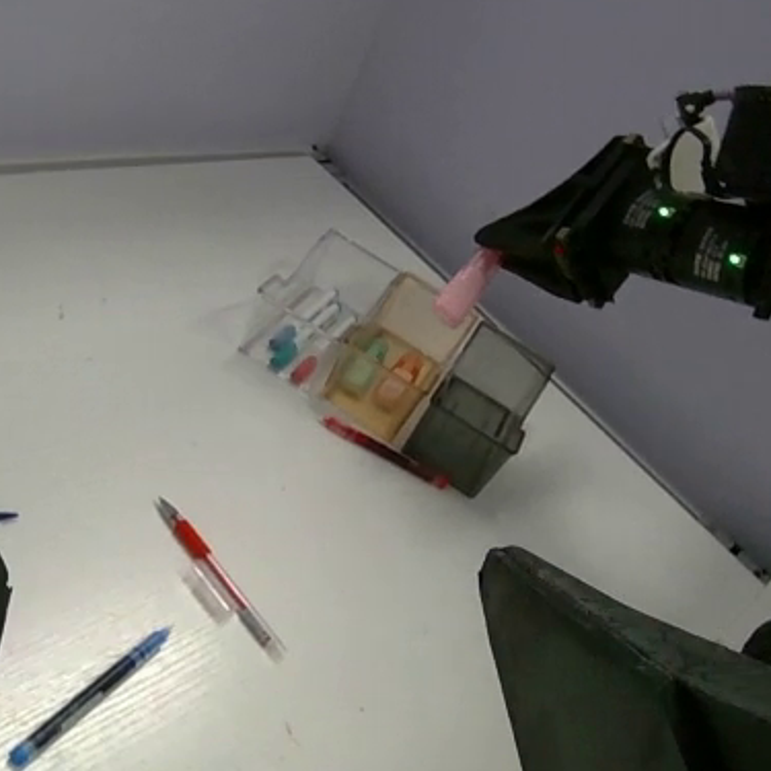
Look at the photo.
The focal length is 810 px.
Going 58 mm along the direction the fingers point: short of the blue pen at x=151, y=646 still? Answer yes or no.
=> Yes.
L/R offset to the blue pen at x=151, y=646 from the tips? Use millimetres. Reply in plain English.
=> Centering the tool tip on the blue pen at x=151, y=646 calls for a sideways translation of 66 mm to the left.
